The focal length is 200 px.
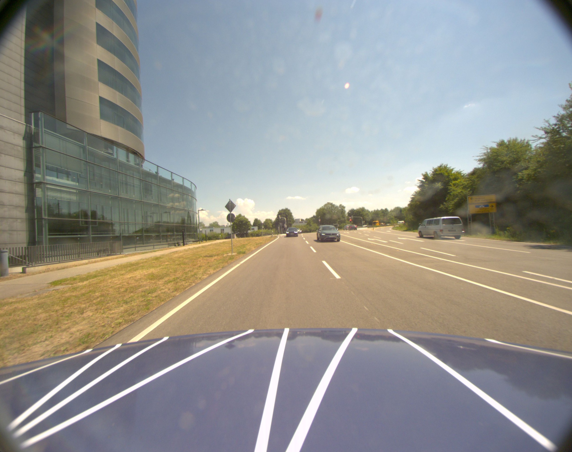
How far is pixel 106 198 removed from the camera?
1687 centimetres

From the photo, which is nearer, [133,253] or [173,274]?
[173,274]

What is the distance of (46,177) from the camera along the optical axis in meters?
12.3

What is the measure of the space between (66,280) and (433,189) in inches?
1682

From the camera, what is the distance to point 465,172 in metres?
33.1

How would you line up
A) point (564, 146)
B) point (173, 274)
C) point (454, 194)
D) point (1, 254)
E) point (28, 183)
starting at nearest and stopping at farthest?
point (173, 274)
point (1, 254)
point (28, 183)
point (564, 146)
point (454, 194)

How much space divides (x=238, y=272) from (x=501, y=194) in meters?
30.5

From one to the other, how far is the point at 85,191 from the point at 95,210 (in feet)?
6.79

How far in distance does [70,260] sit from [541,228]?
36.4m

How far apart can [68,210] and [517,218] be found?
39286 mm

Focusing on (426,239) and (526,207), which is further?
(526,207)

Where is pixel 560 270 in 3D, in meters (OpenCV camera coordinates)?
(2.98, 0.46, 2.19)

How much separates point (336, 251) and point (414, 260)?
14.1ft

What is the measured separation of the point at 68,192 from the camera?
14.1 metres

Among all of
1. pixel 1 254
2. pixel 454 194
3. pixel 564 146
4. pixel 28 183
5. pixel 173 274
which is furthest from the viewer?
pixel 454 194

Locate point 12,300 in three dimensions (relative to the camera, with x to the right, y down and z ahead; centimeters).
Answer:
(-887, 232, 648)

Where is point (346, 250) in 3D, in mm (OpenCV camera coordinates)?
(3638, 1384, 12312)

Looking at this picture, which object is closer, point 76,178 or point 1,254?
point 1,254

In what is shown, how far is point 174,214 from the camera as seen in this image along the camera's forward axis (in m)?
24.7

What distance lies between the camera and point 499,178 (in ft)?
68.9

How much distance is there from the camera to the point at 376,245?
46.7 feet

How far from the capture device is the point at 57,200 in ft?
43.6

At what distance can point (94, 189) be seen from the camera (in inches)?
616
